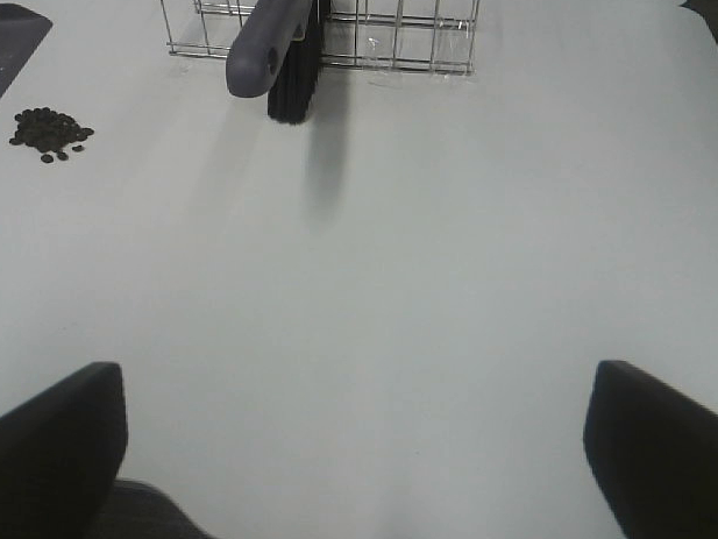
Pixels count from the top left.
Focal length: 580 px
### How far is the brush at (281, 51) from where the picture was taken? (Unit: cm)
Roughly 37.0 centimetres from the viewpoint.

### How far off is pixel (617, 27) from whoever took this picture? (Unit: cm)
I'd estimate 61.2 centimetres.

### What's the camera depth reading for pixel (71, 100)? (Unit: cm)
Roughly 53.6 centimetres from the viewpoint.

### How far from the camera would you say pixel (356, 274) is? (Unit: cm)
It's roughly 42.3 centimetres from the lens.

